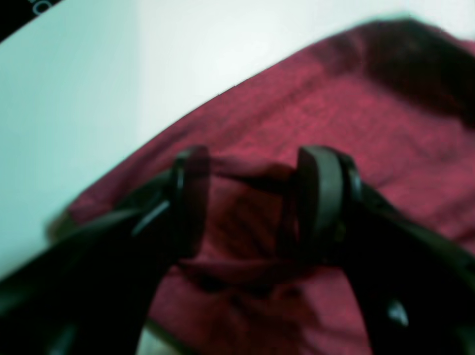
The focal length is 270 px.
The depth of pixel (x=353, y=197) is 8cm.
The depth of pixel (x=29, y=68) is 12cm.
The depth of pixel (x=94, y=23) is 13cm.
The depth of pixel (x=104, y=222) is 7cm.
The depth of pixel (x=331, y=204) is 8cm.
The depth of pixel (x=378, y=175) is 13cm.
